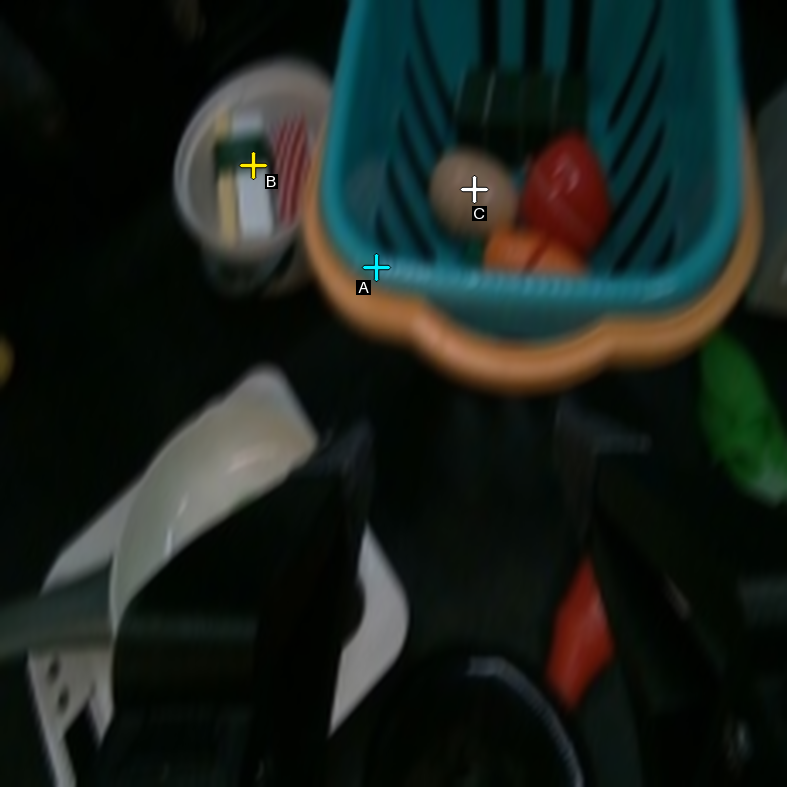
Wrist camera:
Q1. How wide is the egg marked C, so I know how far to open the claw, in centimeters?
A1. 5.1

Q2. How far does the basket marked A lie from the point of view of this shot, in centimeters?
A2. 20.2

